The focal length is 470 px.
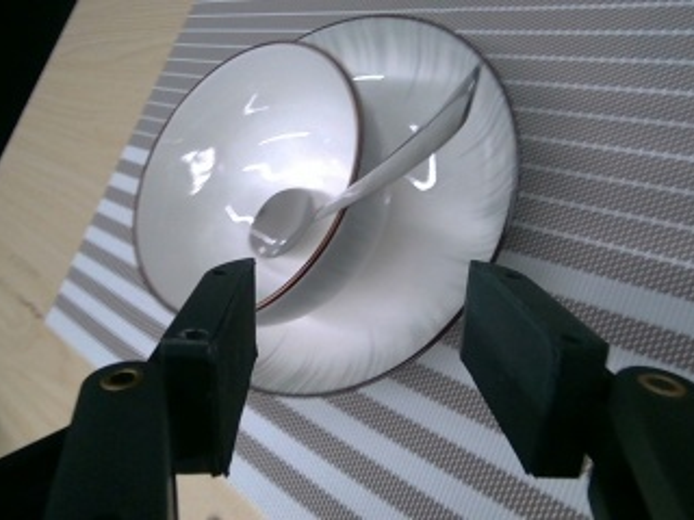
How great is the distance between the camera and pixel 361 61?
0.240m

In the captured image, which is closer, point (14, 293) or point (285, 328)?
point (285, 328)

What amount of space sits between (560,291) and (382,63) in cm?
13.7

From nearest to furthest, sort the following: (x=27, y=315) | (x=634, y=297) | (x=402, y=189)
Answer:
(x=634, y=297) < (x=402, y=189) < (x=27, y=315)

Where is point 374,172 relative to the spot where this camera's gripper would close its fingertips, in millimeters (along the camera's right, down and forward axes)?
(8, -38, 46)

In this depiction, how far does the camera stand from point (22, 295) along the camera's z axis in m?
0.369

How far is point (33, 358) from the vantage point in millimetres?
336

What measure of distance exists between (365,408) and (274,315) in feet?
0.225

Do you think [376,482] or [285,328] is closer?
[376,482]

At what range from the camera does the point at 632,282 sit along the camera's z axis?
175 mm

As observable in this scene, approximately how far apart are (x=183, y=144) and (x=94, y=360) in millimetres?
178

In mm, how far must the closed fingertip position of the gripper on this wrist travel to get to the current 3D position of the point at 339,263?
50

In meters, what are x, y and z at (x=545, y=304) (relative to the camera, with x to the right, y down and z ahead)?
(0.034, 0.008, 0.083)

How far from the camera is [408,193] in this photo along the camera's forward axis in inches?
8.55

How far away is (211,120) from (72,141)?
0.864 feet

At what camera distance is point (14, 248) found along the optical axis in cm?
39.7

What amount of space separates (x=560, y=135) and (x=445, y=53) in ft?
0.197

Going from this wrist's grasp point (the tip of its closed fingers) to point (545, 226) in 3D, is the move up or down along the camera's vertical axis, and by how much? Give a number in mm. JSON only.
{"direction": "up", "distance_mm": 22}

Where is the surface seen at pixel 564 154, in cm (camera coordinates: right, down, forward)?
(8.8, -4.3, 19.8)

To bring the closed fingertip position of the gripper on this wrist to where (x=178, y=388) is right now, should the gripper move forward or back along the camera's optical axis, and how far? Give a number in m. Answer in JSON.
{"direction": "back", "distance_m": 0.042}

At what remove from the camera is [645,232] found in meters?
0.178

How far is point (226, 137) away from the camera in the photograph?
21.5cm

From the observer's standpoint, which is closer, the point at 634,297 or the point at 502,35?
the point at 634,297

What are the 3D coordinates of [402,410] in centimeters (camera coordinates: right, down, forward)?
(2.3, 6.3, 19.9)

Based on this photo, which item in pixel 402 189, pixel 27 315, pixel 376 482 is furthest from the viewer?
pixel 27 315

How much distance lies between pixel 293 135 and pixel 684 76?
0.507 ft

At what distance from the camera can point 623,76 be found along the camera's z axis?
197 millimetres
